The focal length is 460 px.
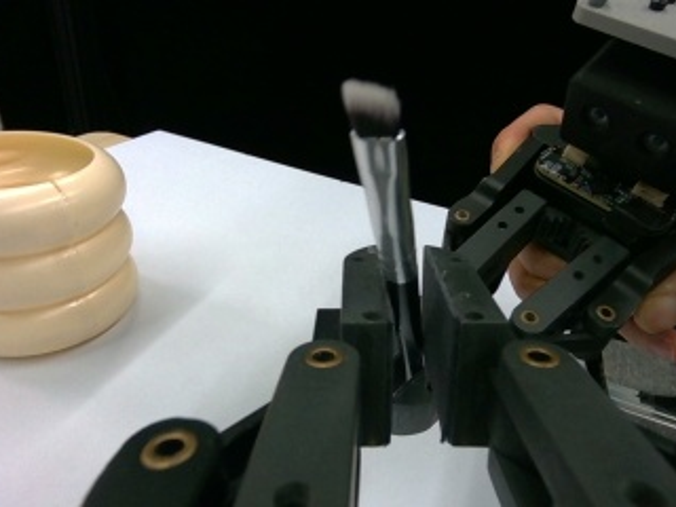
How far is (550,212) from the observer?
0.538 ft

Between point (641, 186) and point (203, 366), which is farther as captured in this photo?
point (203, 366)

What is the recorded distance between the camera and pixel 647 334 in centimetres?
15.2

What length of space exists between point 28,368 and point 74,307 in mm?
41

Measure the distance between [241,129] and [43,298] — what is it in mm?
925

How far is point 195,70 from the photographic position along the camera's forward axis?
110.3 cm

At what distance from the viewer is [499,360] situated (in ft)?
0.227

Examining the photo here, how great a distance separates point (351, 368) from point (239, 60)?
1080 millimetres

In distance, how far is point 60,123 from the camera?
1.366 meters

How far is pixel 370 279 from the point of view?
0.092 meters

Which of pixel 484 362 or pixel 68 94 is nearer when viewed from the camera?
pixel 484 362

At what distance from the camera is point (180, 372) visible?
26.3cm

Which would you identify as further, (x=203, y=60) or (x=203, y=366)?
(x=203, y=60)

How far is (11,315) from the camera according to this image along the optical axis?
24.1cm

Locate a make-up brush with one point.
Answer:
(383,201)

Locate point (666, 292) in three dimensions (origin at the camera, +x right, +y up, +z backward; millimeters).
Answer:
(107, -13, -142)

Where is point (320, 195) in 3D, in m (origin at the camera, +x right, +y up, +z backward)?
(-0.018, 0.060, -0.475)

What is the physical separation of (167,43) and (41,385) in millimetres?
1061
